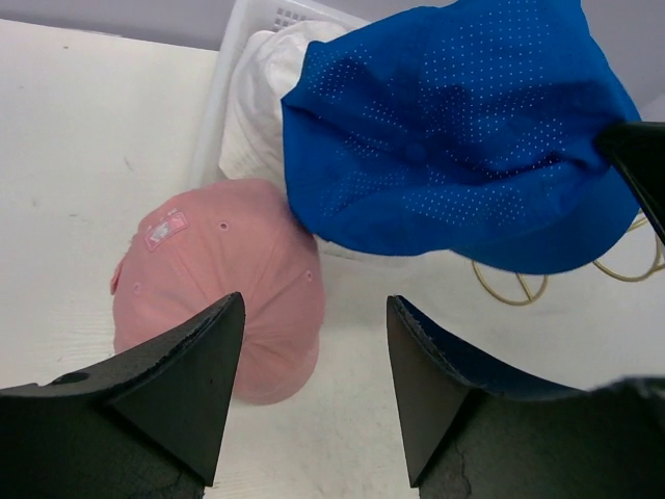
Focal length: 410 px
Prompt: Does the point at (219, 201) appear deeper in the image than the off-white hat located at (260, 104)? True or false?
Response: false

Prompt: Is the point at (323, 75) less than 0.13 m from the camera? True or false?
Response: false

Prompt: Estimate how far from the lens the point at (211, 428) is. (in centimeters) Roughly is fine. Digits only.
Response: 11

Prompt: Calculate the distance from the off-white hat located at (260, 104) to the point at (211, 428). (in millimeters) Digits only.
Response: 376

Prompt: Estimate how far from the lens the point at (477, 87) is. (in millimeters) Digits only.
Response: 200

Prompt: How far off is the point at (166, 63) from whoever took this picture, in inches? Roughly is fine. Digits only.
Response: 22

